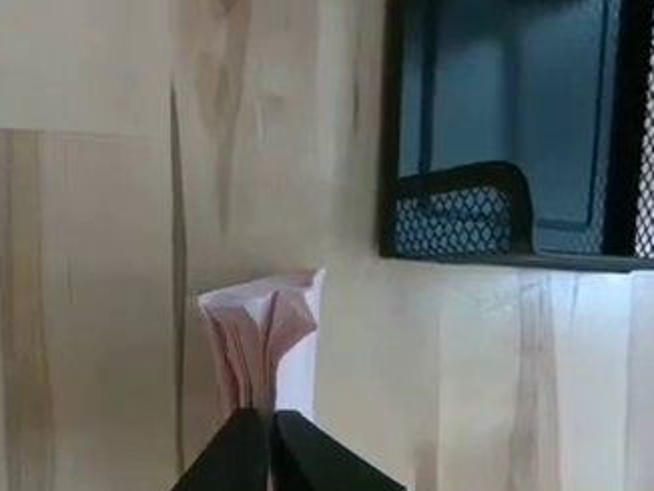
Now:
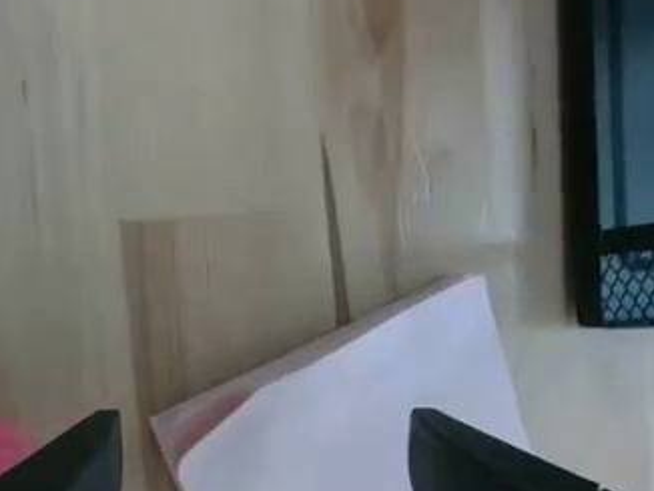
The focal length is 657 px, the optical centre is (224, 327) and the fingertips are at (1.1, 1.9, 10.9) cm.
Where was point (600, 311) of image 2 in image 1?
[394, 243]
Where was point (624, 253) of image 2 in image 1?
[411, 197]
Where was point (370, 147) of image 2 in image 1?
[212, 90]
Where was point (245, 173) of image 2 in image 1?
[103, 101]
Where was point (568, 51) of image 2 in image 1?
[393, 29]
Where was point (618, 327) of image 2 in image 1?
[406, 258]
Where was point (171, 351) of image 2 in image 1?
[30, 241]
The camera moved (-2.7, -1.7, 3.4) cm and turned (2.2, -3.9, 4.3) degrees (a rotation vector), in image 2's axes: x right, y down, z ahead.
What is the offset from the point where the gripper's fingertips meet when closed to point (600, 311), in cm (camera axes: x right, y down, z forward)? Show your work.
In image 1: (394, 243)
Lens distortion: small
With the camera's turn undone = (394, 243) rotated by (-2.2, 3.9, -4.3) degrees = (436, 253)
Parallax in x = 436 − 600 = -164 px
Pixels from centre = 436 − 224 = 212 px
Depth = (focal length × move right − pixels from centre × move ahead) / parallax = (657 × (-2.7) − 212 × 3.4) / (-164) = (-1773.9 − 720.8) / (-164) = -2494.7 / (-164) = 15.2 cm
Right of the camera = (x − centre x) × depth / focal length = (600 − 224) × 15.2 / 657 = 8.7 cm
Down from the camera = (y − centre y) × depth / focal length = (311 − 327) × 15.2 / 657 = -0.4 cm
From the fingertips = (right, down, depth) − fingertips = (8.7, -0.4, 15.2) − (1.1, 1.9, 10.9) = (7.6, -2.3, 4.3) cm
Between the fingers? no
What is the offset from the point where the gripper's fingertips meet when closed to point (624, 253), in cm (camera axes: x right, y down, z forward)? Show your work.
In image 1: (411, 197)
Lens distortion: small
With the camera's turn undone = (411, 197) rotated by (-2.2, 3.9, -4.3) degrees = (449, 205)
Parallax in x = 449 − 624 = -175 px
Pixels from centre = 449 − 224 = 225 px
Depth = (focal length × move right − pixels from centre × move ahead) / parallax = (657 × (-2.7) − 225 × 3.4) / (-175) = (-1773.9 − 765) / (-175) = -2538.9 / (-175) = 14.5 cm
Right of the camera = (x − centre x) × depth / focal length = (624 − 224) × 14.5 / 657 = 8.8 cm
Down from the camera = (y − centre y) × depth / focal length = (253 − 327) × 14.5 / 657 = -1.6 cm
From the fingertips = (right, down, depth) − fingertips = (8.8, -1.6, 14.5) − (1.1, 1.9, 10.9) = (7.7, -3.5, 3.6) cm
Between the fingers? no
